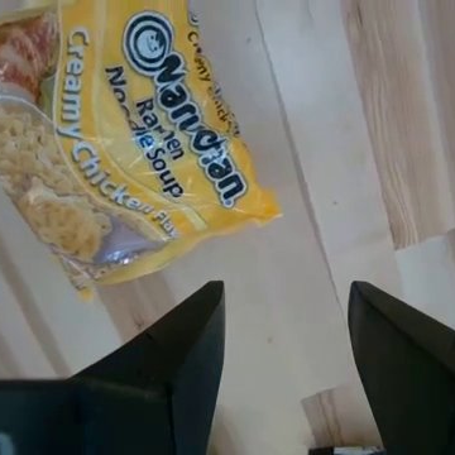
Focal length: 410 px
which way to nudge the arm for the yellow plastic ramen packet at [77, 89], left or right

left

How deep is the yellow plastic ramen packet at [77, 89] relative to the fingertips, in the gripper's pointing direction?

approx. 0.073 m

